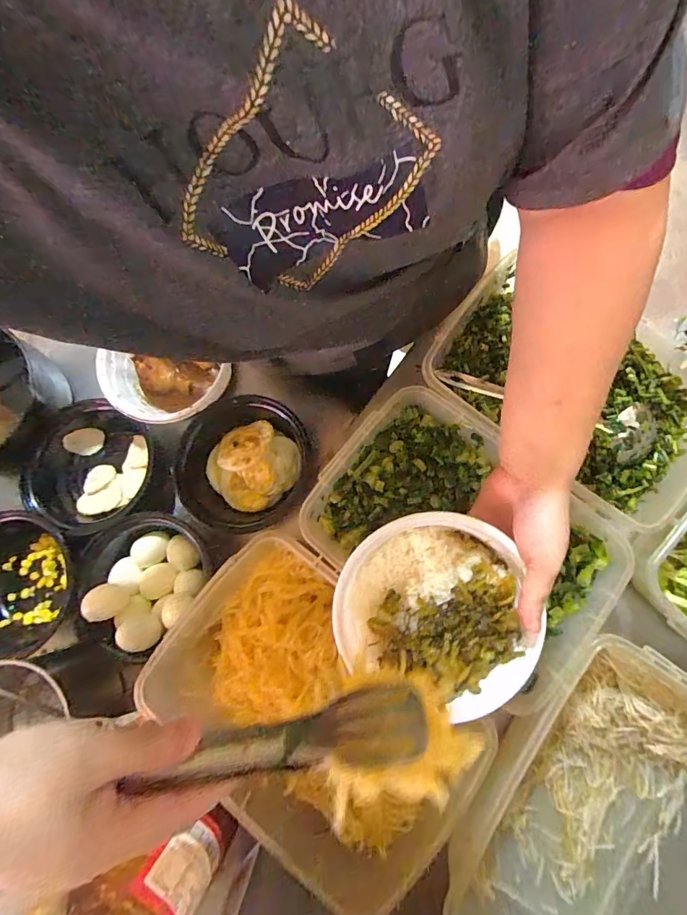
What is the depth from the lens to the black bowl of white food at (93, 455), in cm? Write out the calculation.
Opposite edges: (125, 416), (55, 526)
True size parallel to the image plane ≈ 17.7 cm
Size in pixels = √((125 - 55)² + (526 - 416)²) = 130 px
Focal length ≈ 430 px
Depth = focal length · true size / size in pixels = 430 · 17.7 / 130 = 58.5 cm
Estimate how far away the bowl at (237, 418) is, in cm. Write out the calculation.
Opposite edges: (174, 464), (317, 464)
True size parallel to the image plane ≈ 19.3 cm
Size in pixels = 317 - 174 = 143 px
Depth = focal length · true size / size in pixels = 430 · 19.3 / 143 = 58.0 cm
